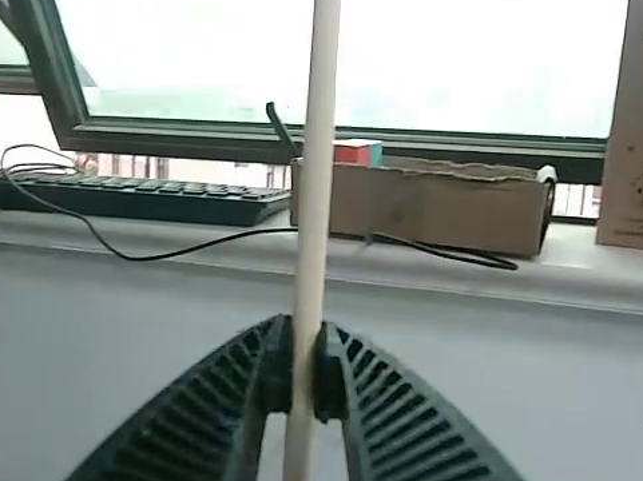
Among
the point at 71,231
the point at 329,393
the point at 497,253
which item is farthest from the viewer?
the point at 71,231

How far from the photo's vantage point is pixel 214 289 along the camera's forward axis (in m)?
0.501

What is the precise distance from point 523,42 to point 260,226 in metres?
0.443

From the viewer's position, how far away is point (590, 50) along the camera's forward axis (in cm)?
70.4

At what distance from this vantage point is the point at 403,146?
0.784 metres

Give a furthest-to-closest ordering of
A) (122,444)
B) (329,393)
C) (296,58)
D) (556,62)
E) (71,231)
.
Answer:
(296,58), (556,62), (71,231), (329,393), (122,444)

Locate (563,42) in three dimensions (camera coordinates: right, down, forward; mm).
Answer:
(289, -237, 704)

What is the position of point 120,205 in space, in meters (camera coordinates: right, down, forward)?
(-0.158, -0.028, 0.483)

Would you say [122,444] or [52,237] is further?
[52,237]

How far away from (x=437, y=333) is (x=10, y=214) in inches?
14.06

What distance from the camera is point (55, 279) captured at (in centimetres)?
54.0

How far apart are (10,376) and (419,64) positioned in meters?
0.568

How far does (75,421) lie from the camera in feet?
1.851

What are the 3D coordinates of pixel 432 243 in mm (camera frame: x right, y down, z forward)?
(78, 2, 421)

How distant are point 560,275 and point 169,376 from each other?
0.332 metres

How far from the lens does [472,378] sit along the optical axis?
45.3 cm

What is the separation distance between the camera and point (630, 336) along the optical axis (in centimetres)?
41.3

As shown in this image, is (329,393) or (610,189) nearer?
(329,393)

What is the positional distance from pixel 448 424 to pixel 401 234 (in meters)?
0.335

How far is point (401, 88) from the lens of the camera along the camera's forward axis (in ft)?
2.555

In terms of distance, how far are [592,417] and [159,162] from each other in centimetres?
71.4

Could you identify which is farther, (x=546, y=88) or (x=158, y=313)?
(x=546, y=88)

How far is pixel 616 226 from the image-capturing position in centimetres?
45.3
